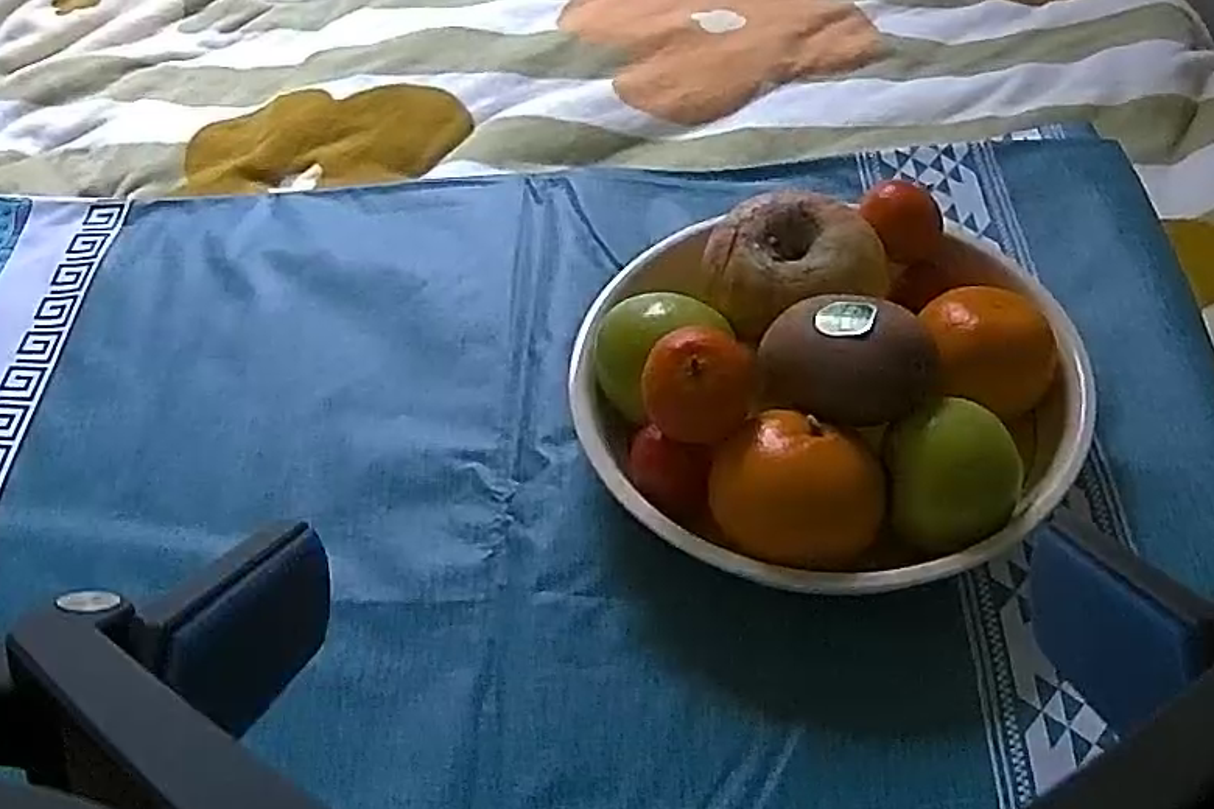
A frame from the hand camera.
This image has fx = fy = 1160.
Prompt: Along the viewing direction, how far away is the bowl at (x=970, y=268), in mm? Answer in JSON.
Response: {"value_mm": 492}

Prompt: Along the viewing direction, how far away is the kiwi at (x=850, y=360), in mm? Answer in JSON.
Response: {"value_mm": 390}

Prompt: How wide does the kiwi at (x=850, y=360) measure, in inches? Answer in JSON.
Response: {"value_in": 2.5}

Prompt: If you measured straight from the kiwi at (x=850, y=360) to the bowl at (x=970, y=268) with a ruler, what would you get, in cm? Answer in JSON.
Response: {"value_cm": 12.7}

